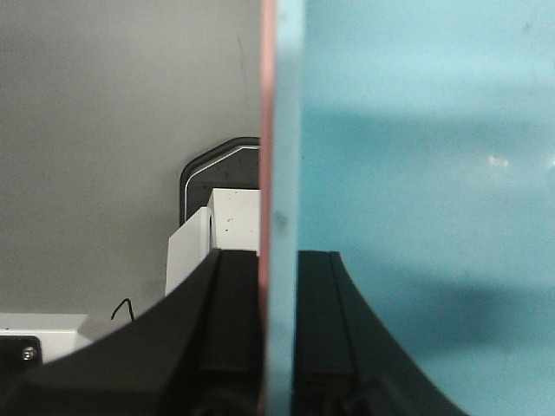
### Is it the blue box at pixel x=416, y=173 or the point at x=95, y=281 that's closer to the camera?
In the depth comparison of the blue box at pixel x=416, y=173 and the point at x=95, y=281, the closer one is the blue box at pixel x=416, y=173.

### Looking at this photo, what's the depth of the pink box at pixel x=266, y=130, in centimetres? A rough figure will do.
The pink box at pixel x=266, y=130 has a depth from the camera of 8 cm.

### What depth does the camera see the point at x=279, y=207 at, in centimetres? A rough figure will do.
Along the camera's viewing axis, the point at x=279, y=207 is 8 cm out.

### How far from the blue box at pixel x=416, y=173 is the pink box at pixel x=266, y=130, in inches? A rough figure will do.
The pink box at pixel x=266, y=130 and the blue box at pixel x=416, y=173 are 4 in apart.

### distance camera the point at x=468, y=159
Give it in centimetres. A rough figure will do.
The point at x=468, y=159 lies at roughly 17 cm from the camera.

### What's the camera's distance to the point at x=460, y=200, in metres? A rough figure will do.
Seen from the camera, the point at x=460, y=200 lies at a depth of 0.17 m.

